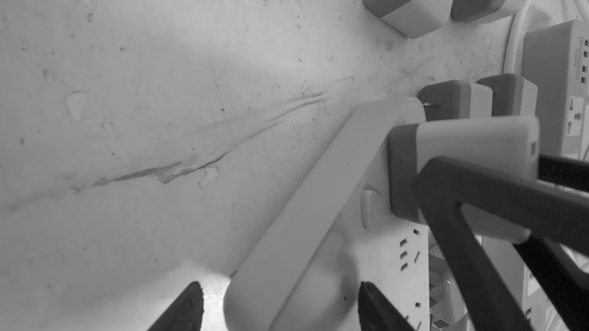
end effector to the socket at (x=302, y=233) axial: 1 cm
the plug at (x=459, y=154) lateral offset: right 6 cm
